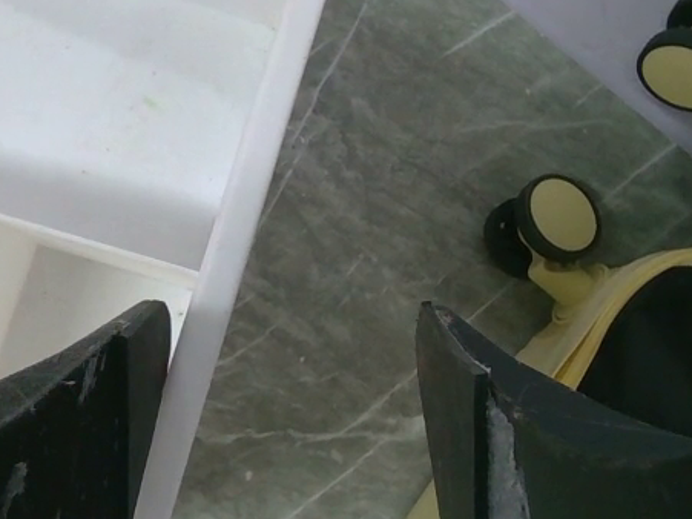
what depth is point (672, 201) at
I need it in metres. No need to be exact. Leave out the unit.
0.48
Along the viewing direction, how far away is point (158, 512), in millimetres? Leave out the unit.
129
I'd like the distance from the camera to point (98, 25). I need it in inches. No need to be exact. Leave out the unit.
8
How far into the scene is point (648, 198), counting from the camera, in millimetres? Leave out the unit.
473
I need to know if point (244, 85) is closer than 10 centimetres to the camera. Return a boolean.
false
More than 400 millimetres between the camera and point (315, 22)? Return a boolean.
false
